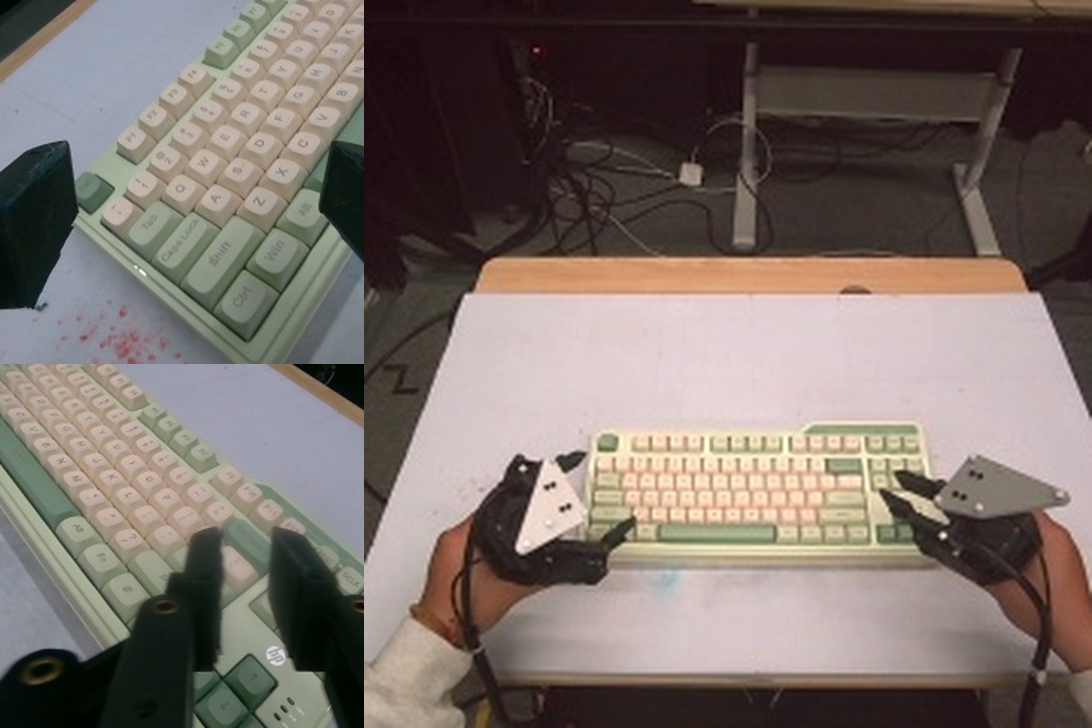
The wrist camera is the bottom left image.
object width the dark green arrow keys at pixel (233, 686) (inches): 0.8
